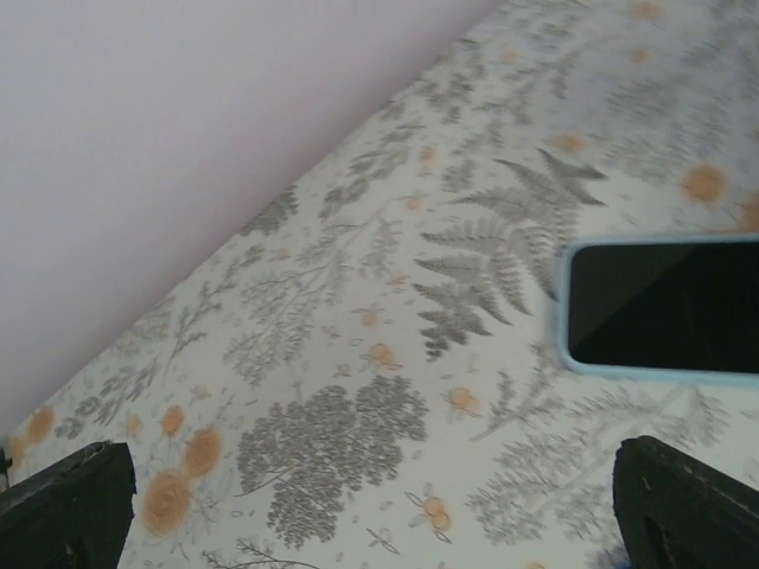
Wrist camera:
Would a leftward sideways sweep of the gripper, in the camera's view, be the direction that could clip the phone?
no

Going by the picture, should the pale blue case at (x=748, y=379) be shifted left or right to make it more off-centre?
right

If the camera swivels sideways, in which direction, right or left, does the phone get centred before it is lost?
right

